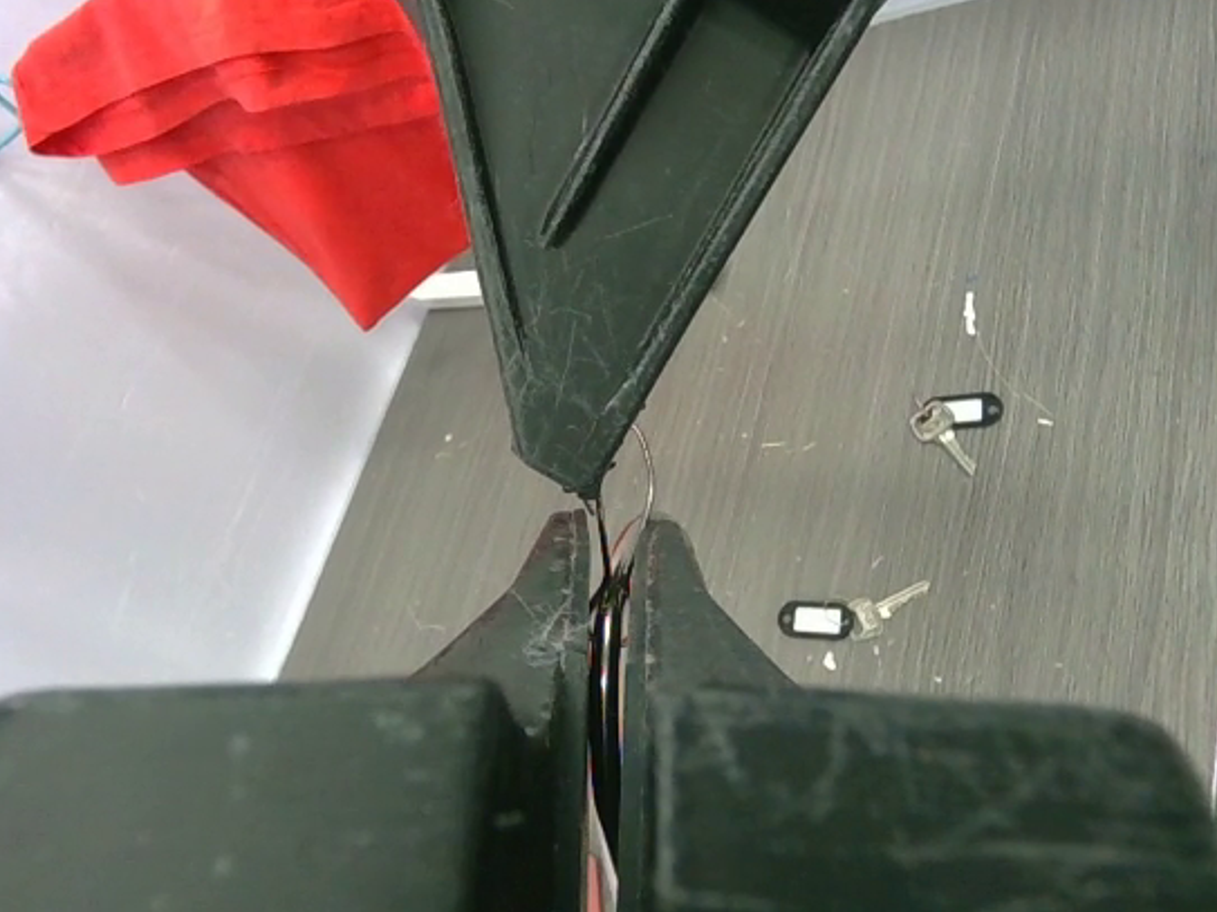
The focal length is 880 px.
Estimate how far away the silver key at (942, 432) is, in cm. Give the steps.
Actual span: about 4.9 cm
Endpoints: (919, 409), (974, 464)
Span in pixels = sqrt((974 - 919)^2 + (464 - 409)^2) = 78 px
Distance = focal length * actual span / span in pixels = 880 * 4.9 / 78 = 55.3 cm
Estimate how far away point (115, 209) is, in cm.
69.4
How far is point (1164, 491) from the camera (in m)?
0.45
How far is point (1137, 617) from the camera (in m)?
0.43
